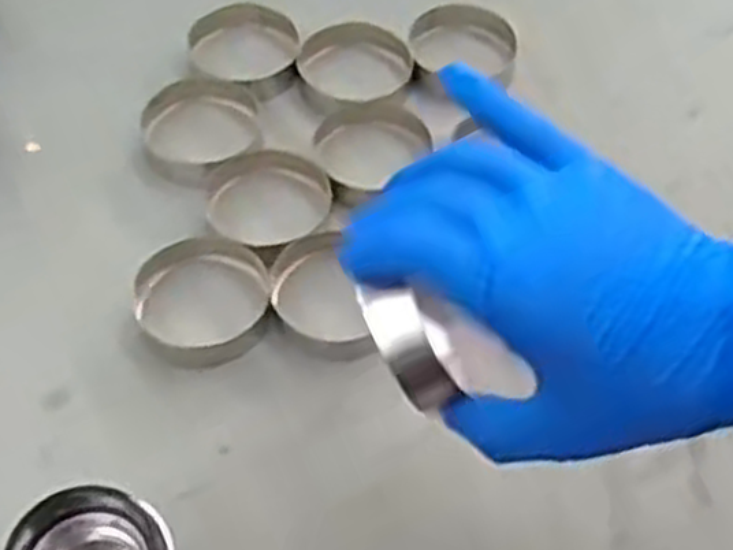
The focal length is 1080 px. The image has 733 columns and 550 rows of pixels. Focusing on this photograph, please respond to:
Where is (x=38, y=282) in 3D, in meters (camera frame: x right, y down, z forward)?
(-0.161, 0.004, 0.537)

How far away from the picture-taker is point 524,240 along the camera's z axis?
34.3cm

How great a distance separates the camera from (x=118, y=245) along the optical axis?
558mm

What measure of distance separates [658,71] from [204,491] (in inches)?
14.49

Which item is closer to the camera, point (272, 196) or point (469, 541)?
point (469, 541)

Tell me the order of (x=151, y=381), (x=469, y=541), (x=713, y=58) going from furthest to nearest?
1. (x=713, y=58)
2. (x=151, y=381)
3. (x=469, y=541)

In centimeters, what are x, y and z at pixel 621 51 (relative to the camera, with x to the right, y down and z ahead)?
(15.5, -13.6, 65.4)

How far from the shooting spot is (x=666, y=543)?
0.468m

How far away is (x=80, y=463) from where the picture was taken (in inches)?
18.73

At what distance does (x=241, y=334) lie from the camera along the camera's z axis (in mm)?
525

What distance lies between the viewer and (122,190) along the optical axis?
58.0 cm

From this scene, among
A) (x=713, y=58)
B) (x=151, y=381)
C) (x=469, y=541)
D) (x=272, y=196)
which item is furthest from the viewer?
(x=713, y=58)

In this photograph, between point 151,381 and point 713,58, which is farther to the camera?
point 713,58

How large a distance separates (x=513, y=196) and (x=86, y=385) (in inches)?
9.64

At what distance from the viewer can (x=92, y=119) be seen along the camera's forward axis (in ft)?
1.995

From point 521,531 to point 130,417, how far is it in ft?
0.600

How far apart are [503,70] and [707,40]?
131mm

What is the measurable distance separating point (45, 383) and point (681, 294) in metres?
0.301

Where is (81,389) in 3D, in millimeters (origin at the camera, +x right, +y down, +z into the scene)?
(-131, 53, 504)

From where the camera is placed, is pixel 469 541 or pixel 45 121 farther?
pixel 45 121

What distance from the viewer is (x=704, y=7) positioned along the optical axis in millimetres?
674

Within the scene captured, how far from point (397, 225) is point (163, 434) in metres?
0.184

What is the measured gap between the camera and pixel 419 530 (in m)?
0.457
